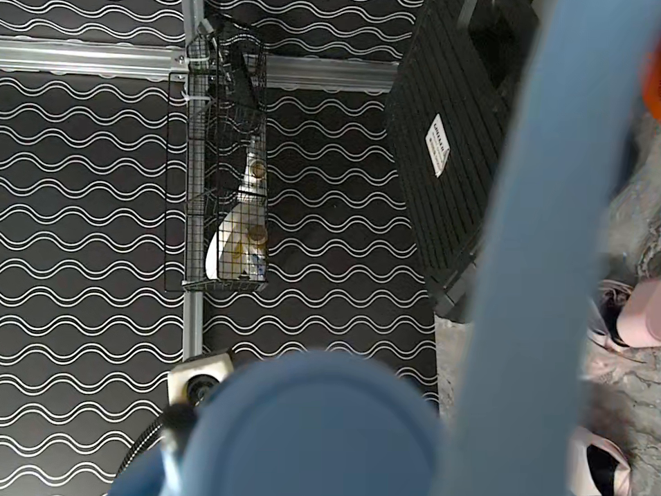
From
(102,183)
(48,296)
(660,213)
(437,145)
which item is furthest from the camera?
(102,183)

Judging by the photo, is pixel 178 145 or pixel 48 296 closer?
pixel 48 296

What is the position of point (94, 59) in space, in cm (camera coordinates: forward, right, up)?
(74.9, -40.1, 29.5)

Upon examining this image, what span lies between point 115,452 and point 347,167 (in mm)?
584

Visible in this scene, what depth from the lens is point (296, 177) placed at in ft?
2.71

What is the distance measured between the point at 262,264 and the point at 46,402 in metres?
0.39

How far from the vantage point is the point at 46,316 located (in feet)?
2.21

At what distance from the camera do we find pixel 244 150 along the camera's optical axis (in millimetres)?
792

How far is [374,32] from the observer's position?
77.8cm

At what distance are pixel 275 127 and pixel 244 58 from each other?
0.499 ft

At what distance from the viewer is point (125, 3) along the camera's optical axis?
0.67 m

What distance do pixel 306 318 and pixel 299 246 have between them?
0.12 meters

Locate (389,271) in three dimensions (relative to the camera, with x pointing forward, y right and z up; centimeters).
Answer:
(83.8, 9.7, -3.8)

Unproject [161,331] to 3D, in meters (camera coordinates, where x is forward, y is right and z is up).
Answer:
(0.716, -0.275, -0.125)

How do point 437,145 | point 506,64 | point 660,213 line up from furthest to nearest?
point 437,145
point 506,64
point 660,213

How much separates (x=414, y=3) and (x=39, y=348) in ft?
2.46

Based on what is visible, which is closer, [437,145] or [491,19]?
[491,19]

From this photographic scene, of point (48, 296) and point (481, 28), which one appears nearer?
point (481, 28)

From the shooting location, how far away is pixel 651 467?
0.40 meters

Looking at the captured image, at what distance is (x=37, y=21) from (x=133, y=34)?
0.14 meters

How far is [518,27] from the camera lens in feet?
1.64

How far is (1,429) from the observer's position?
0.63 metres

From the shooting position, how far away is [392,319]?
825 mm
